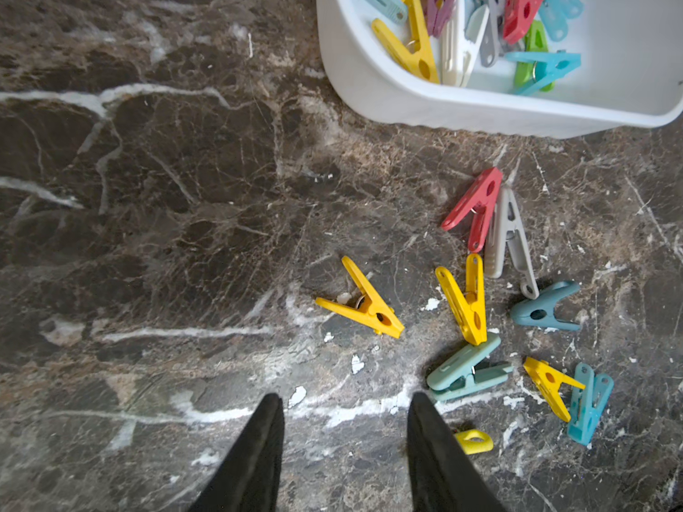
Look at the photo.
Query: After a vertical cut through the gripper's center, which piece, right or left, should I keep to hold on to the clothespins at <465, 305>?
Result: right
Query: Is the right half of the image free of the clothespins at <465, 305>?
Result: no
